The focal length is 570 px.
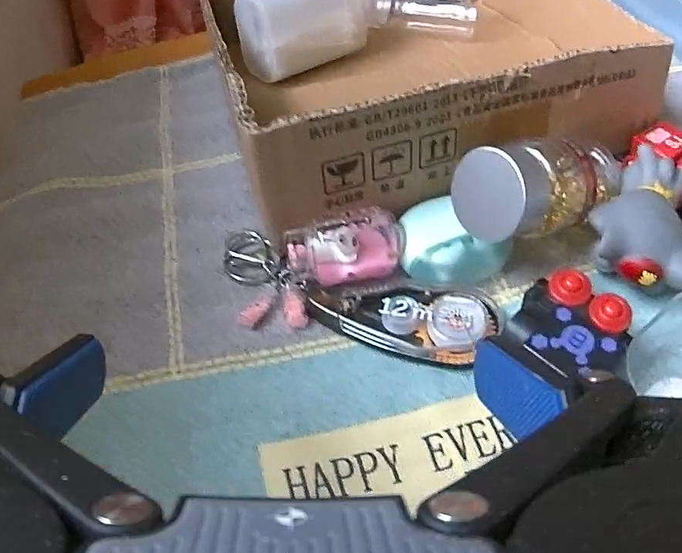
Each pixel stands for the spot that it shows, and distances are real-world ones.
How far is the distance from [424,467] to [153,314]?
0.477 ft

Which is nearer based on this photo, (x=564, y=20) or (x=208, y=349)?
(x=208, y=349)

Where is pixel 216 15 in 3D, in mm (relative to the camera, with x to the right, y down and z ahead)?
(-96, -205, 411)

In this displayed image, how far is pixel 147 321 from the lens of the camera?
264 millimetres

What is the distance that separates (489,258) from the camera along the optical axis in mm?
264

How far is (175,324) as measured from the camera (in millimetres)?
262

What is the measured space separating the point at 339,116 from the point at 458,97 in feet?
0.190

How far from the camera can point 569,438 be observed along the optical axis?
79mm

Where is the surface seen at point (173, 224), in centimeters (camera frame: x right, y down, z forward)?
(-9.3, -2.8, 30.9)

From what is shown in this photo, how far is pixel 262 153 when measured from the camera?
236 mm

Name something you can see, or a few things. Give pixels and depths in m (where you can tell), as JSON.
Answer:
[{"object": "silver-lidded jar", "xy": [497, 193], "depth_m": 0.226}, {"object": "white bottle", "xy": [297, 24], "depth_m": 0.352}, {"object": "cardboard box", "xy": [458, 143]}, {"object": "red toy car", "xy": [670, 151]}, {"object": "pink keychain bottle", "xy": [343, 251], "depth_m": 0.260}, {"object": "grey toy animal", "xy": [643, 228], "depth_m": 0.232}]

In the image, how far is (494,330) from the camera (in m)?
0.246

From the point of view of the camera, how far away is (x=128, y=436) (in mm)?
223

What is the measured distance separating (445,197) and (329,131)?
0.252ft

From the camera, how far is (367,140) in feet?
0.819

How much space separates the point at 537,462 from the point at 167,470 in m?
0.178

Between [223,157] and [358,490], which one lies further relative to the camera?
[223,157]

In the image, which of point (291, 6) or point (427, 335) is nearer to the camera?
point (427, 335)
